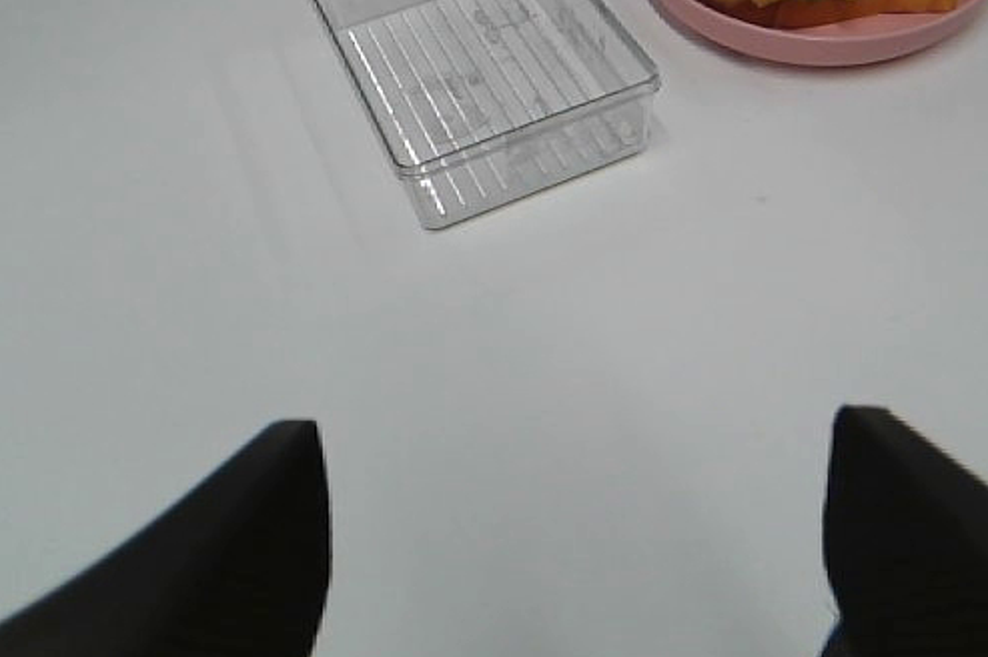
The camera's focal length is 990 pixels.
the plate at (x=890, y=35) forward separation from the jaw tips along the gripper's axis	40.4 centimeters
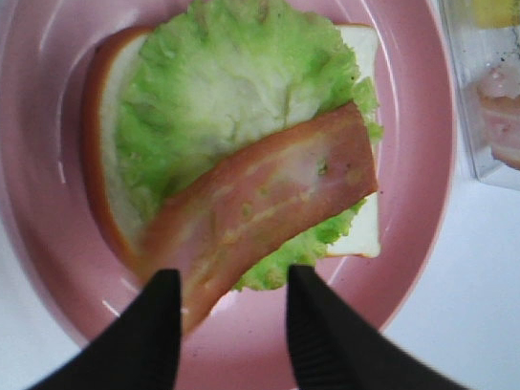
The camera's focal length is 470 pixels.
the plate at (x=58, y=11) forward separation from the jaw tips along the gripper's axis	6.7 centimeters
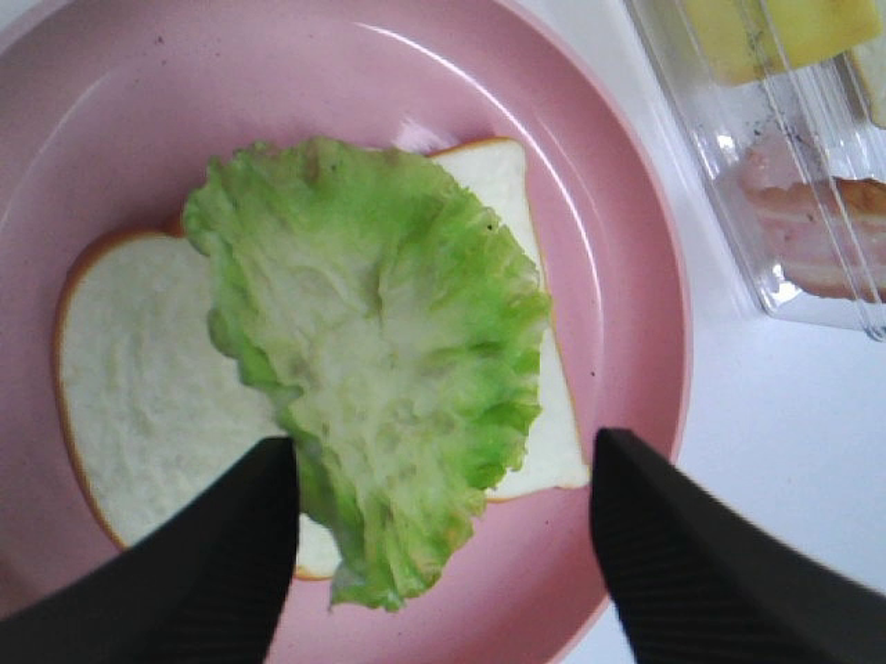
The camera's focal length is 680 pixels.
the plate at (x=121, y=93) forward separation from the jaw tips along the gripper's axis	7.5 centimeters
